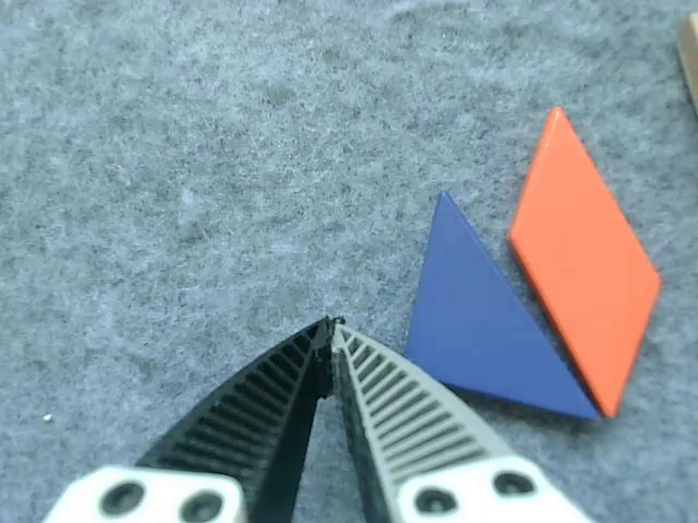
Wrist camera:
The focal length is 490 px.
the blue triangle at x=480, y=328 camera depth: 4.6 inches
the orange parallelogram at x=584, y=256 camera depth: 4.5 inches
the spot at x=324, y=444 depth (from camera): 5.1 inches
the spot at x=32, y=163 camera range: 5.8 inches
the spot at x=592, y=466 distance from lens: 4.7 inches
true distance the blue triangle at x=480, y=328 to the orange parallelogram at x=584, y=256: 1.1 inches
